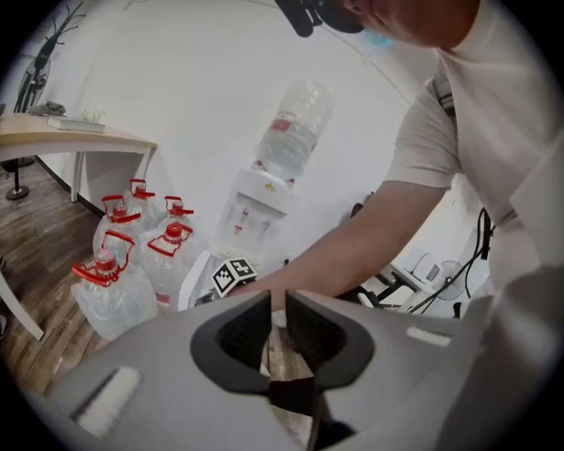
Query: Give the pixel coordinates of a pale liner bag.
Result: I can't tell, because I don't see any pale liner bag.
Query: Find the upturned bottle and give the pixel.
Result: <292, 129>
Query: What's the camera's distance to pixel <309, 161>, in inches?
Result: 33.7 in
